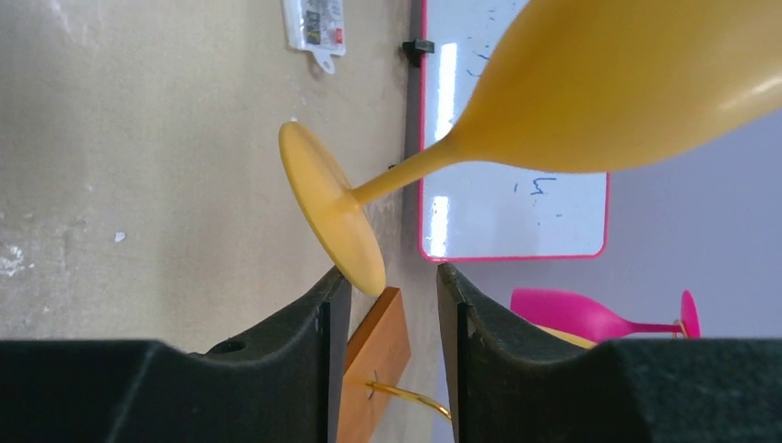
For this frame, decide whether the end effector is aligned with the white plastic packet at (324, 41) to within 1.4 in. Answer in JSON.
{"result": false}
